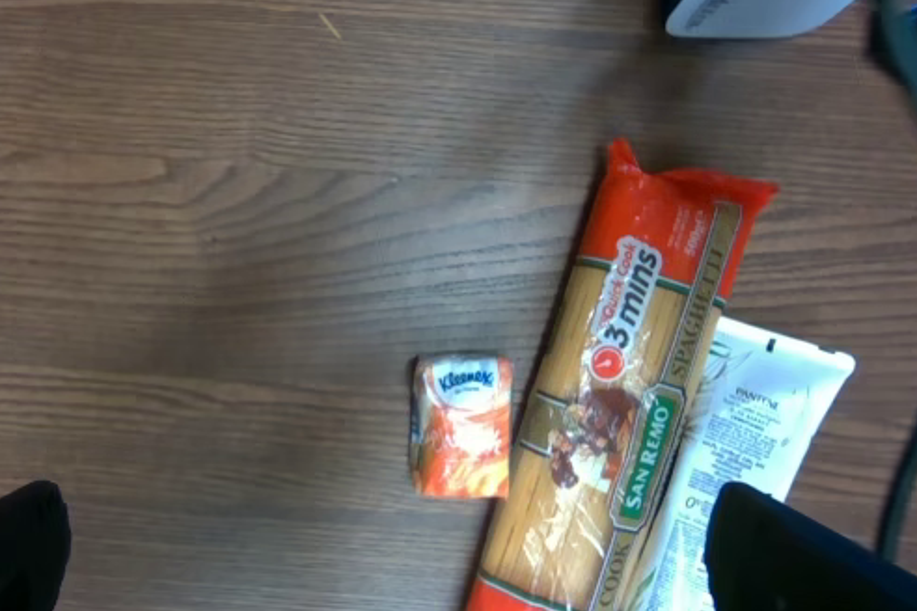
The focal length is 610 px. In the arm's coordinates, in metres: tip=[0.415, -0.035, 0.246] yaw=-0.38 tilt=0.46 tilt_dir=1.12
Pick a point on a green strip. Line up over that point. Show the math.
Green strip: pixel (506, 587)
Where the gripper would land: (360, 362)
Error right in the image ~ 0.080 m
Error up in the image ~ -0.119 m
Image right, in the arm's axes = (cos(yaw), sin(yaw)) = (cos(-0.38), sin(-0.38)) = (0.929, -0.371)
Image up, in the arm's axes = (-sin(yaw), cos(yaw)) = (0.371, 0.929)
Move = error right * image right + error up * image up = 0.080 * (0.929, -0.371) + (-0.119) * (0.371, 0.929) = (0.030, -0.140) m
Goal = tip + move = (0.415, -0.035) + (0.030, -0.140) = (0.445, -0.175) m
Length of the move = sqrt(0.030**2 + (-0.140)**2) = 0.143 m
Lined up before moving (within 0.02 m)? 0.143 >= 0.02, so no
